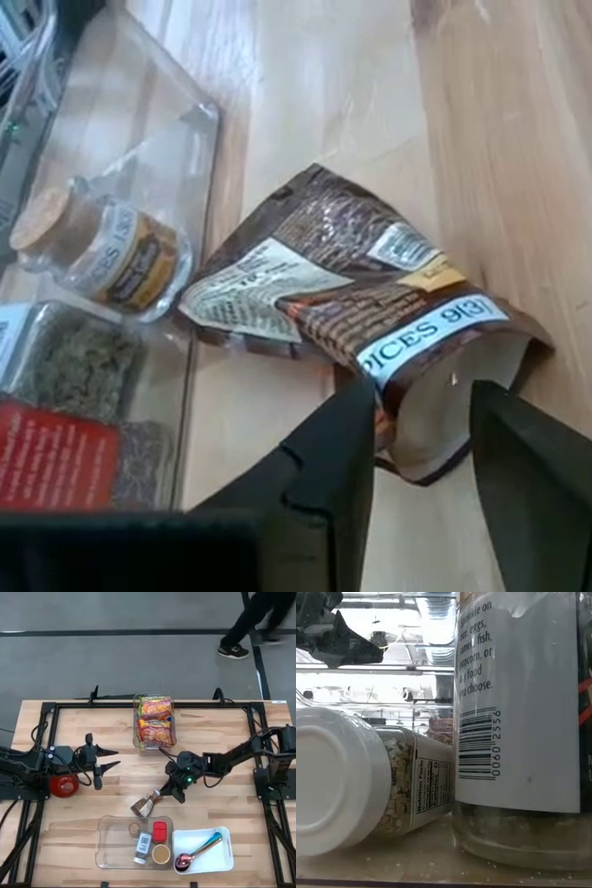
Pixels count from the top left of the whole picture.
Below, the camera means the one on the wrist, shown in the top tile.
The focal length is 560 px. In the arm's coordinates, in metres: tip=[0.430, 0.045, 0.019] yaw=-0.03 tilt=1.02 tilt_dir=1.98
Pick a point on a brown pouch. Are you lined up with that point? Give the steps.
Brown pouch: pixel (358, 322)
Where the gripper would land if lowered straight down: (427, 403)
Error right in the picture ≈ -0.017 m
Error up in the picture ≈ 0.022 m
Picture right, in the arm's axes = (cos(yaw), sin(yaw)) = (cos(-0.03), sin(-0.03)) = (1.000, -0.030)
Picture up, in the arm's axes = (-sin(yaw), cos(yaw)) = (0.030, 1.000)
Move = error right * picture right + error up * picture up = -0.017 * (1.000, -0.030) + 0.022 * (0.030, 1.000) = (-0.016, 0.023) m
Goal = tip + move = (0.430, 0.045) + (-0.016, 0.023) = (0.414, 0.068) m
Distance to move = sqrt((-0.016)^2 + 0.023^2) = 0.028 m
Lined up (within 0.02 m)? 0.028 >= 0.02, so no
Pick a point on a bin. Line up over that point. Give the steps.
Bin: pixel (197, 170)
Where the gripper would land if lowered straight down: (427, 403)
Error right in the picture ≈ -0.128 m
Error up in the picture ≈ 0.147 m
Picture right, in the arm's axes = (cos(yaw), sin(yaw)) = (cos(-0.03), sin(-0.03)) = (1.000, -0.030)
Picture up, in the arm's axes = (-sin(yaw), cos(yaw)) = (0.030, 1.000)
Move = error right * picture right + error up * picture up = -0.128 * (1.000, -0.030) + 0.147 * (0.030, 1.000) = (-0.124, 0.151) m
Goal = tip + move = (0.430, 0.045) + (-0.124, 0.151) = (0.306, 0.196) m
Distance to move = sqrt((-0.124)^2 + 0.151^2) = 0.195 m
Lined up before moving (within 0.02 m)? 0.195 >= 0.02, so no
